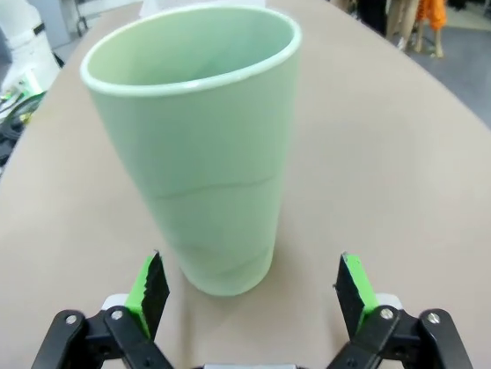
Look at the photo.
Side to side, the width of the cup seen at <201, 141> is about seventy millimetres.
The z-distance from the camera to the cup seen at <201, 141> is one hundred two millimetres.
